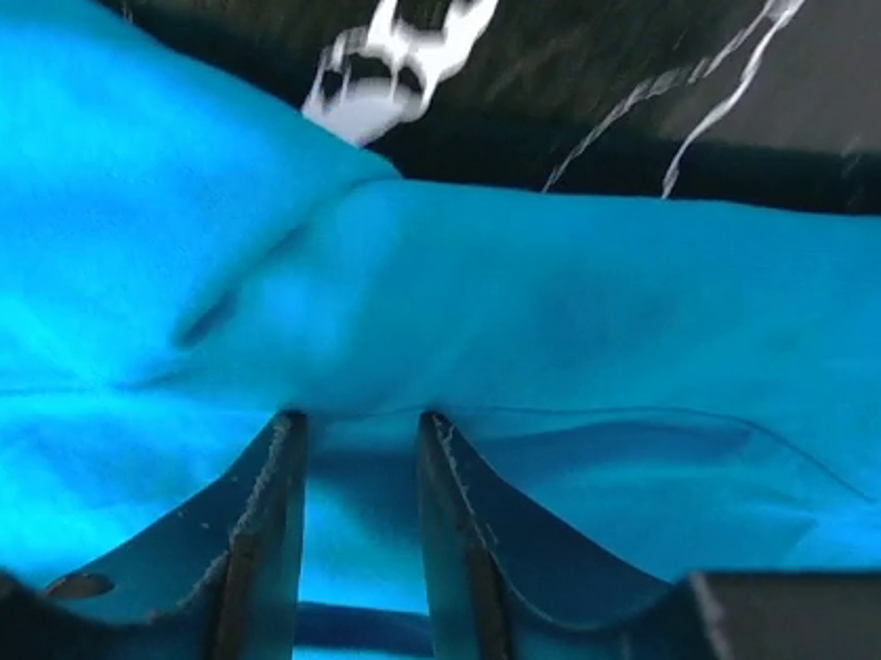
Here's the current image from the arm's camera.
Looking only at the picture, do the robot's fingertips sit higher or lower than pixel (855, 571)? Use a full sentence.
The robot's fingertips are higher in the picture.

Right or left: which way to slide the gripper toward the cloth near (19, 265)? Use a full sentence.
Relative to the end effector, the cloth near (19, 265) falls on the left.

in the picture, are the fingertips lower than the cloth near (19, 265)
Yes.

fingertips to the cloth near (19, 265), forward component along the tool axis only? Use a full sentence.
Measured along the approach axis, the fingertips are short of the cloth near (19, 265) by 0.9 cm.

